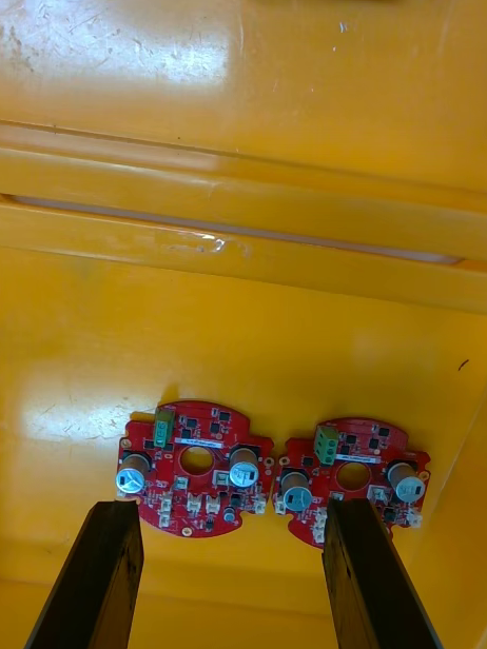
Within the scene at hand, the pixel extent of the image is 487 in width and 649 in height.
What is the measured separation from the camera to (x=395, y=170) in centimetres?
18.6

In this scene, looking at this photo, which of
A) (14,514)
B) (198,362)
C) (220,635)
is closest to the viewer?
(198,362)

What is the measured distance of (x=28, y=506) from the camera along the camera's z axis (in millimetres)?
270

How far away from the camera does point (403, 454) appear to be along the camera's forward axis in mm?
243

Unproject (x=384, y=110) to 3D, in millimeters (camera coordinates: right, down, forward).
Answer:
(61, -93, 177)

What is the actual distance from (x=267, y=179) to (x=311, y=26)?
8.2 cm

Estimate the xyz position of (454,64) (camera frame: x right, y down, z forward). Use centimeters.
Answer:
(8.8, -10.8, 17.0)

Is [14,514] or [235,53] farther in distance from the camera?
[14,514]

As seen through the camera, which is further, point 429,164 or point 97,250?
point 429,164

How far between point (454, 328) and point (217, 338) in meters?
0.12

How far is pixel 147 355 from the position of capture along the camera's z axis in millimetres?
225

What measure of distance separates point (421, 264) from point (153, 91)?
133 millimetres

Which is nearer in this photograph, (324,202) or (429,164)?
(324,202)

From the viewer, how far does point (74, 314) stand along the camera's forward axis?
0.22 m

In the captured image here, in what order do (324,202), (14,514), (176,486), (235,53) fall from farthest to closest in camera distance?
(14,514)
(176,486)
(235,53)
(324,202)

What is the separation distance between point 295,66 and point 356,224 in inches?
3.41

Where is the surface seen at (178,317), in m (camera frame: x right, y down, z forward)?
(-0.034, -0.004, 0.216)

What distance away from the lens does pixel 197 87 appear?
175 millimetres

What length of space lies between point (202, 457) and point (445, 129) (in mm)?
210

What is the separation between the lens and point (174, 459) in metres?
0.24

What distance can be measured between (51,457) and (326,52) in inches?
10.33

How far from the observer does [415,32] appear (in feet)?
0.54

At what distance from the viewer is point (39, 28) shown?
167 mm
